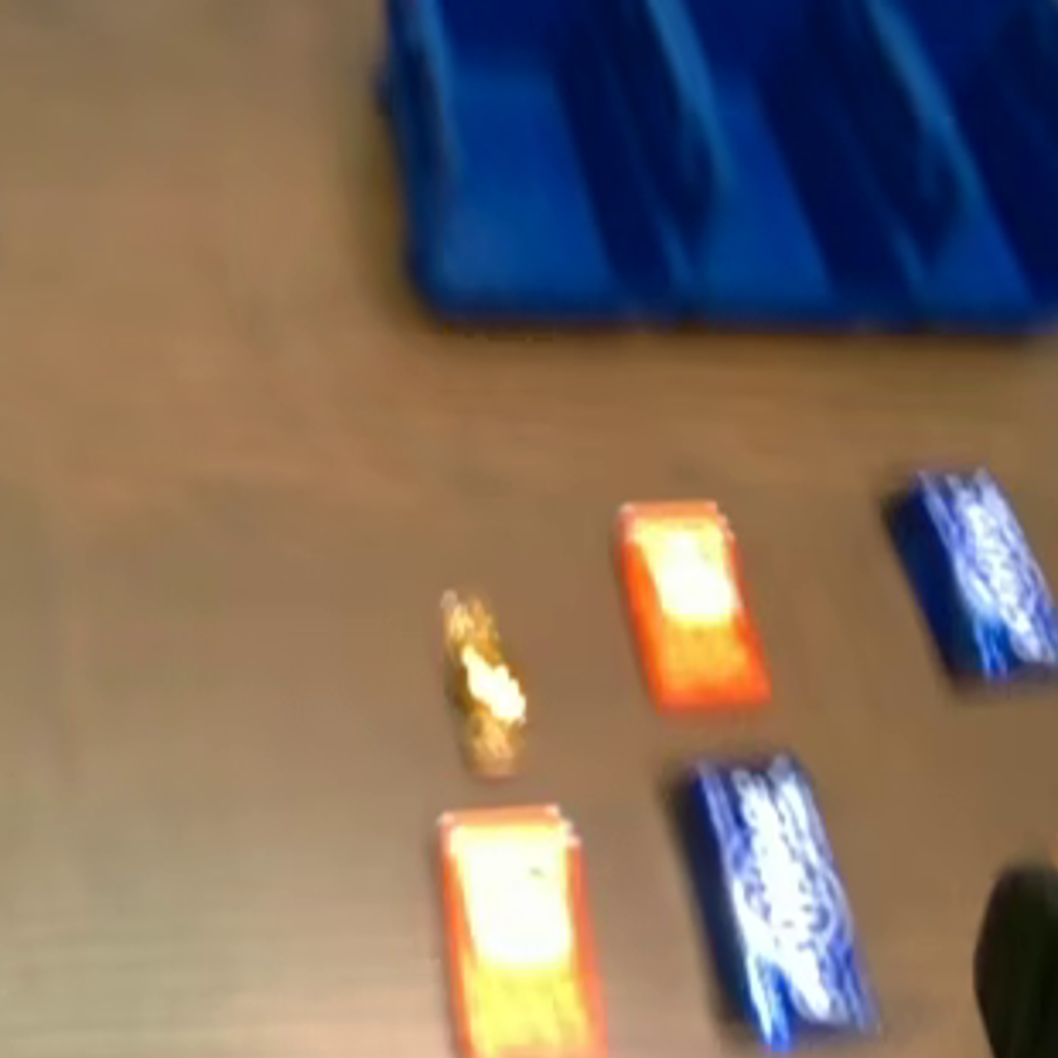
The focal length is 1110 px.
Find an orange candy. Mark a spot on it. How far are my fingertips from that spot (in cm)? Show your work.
Where the fingertips would meet: at (423, 924), depth ~ 9.6 cm
Orange candy: at (513, 930), depth ~ 31.3 cm
Ahead = object depth - fingertip depth = 31.3 - 9.6 = 21.7 cm
Right of the fingertips ~ 2.6 cm
Down from the fingertips ~ 8.2 cm
Straight-line distance = sqrt(ahead**2 + right**2 + down**2) = sqrt(21.7**2 + 2.6**2 + 8.2**2) = 23.3 cm
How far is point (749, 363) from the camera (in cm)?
44.2
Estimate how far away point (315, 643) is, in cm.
34.9
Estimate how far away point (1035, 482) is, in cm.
44.0
